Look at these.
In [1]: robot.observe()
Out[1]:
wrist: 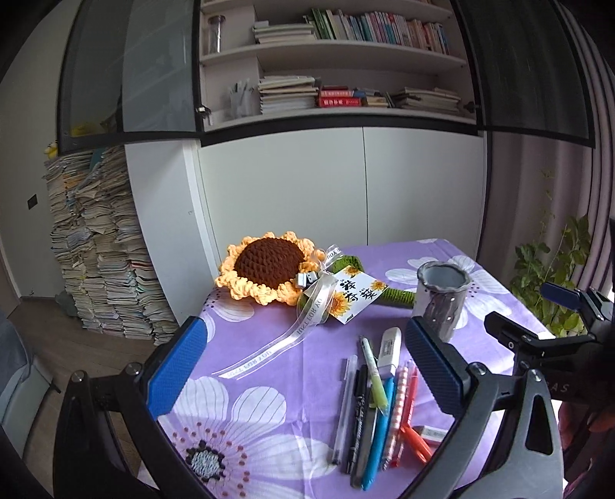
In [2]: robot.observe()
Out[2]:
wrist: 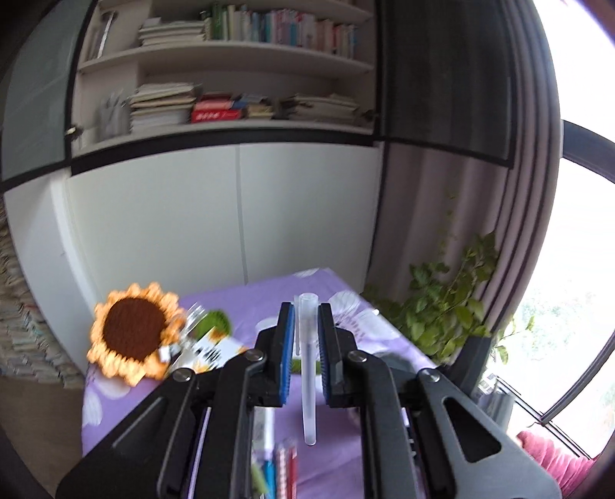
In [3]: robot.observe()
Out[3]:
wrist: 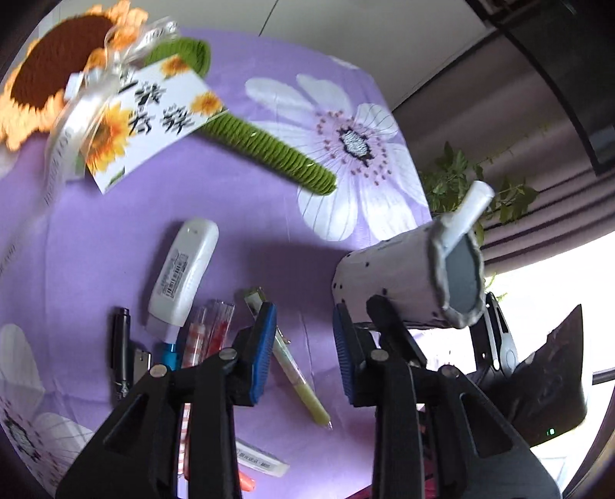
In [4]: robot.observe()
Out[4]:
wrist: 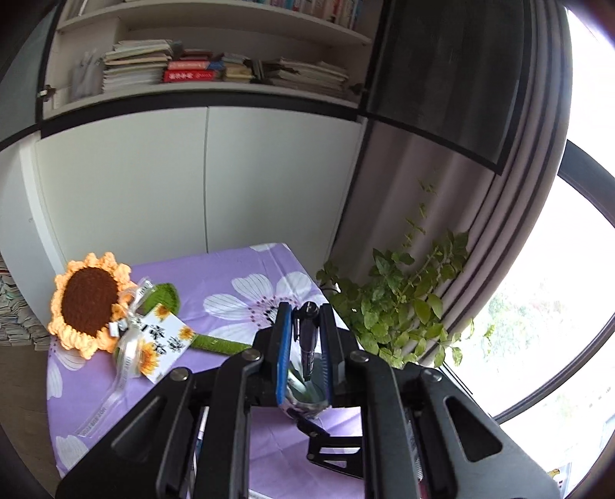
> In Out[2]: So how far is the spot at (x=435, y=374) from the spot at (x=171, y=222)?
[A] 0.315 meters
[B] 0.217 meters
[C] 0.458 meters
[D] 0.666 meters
[D]
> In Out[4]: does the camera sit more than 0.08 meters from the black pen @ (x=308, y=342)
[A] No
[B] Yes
[B]
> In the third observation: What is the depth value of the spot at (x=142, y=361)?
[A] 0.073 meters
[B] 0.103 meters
[B]
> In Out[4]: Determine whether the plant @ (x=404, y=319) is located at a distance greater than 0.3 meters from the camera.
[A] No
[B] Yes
[B]
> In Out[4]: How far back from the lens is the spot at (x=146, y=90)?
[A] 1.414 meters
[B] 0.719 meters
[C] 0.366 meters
[C]
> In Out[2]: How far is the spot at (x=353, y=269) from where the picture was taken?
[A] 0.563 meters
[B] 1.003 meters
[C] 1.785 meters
[B]
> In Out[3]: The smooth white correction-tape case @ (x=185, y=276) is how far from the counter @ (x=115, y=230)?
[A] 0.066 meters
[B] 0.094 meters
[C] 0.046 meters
[A]
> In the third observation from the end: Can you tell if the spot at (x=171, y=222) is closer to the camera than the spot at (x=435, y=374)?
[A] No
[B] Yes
[A]
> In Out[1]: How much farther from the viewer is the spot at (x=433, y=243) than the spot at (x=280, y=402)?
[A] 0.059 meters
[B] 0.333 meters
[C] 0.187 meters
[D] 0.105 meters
[B]
